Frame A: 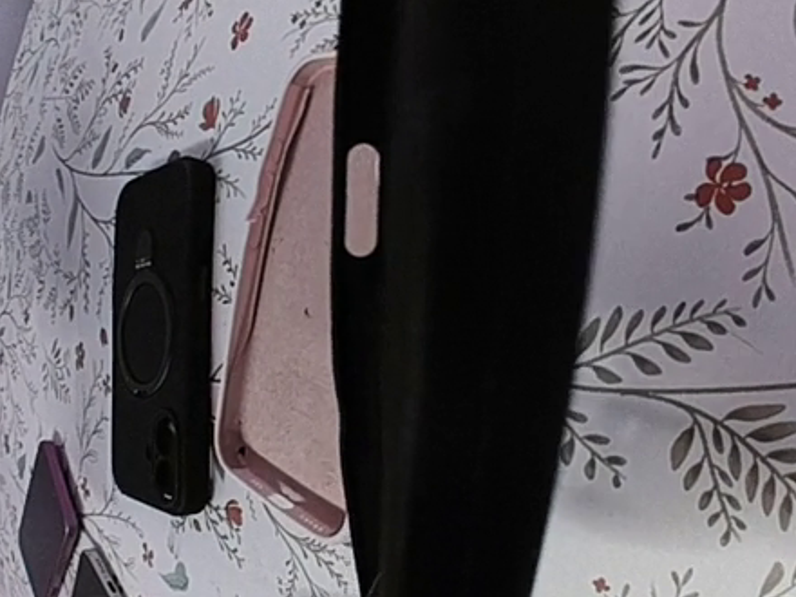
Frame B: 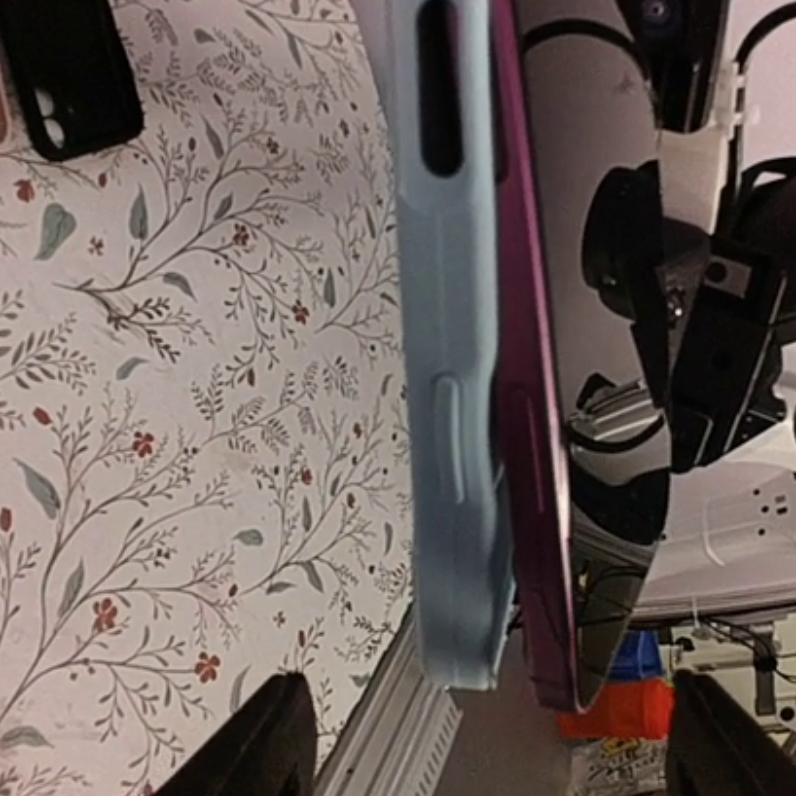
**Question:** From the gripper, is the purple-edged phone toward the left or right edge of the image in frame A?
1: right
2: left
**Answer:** 2: left

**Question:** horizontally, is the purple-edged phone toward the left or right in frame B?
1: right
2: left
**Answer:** 1: right

